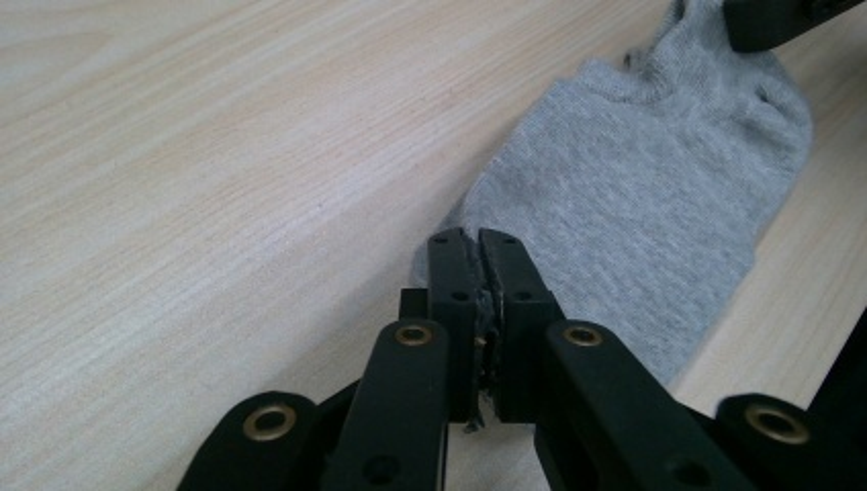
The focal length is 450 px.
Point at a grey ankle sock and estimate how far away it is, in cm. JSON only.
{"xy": [636, 179], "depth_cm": 13.4}
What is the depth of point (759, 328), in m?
0.139
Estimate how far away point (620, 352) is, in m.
0.066
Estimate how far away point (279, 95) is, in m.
0.151
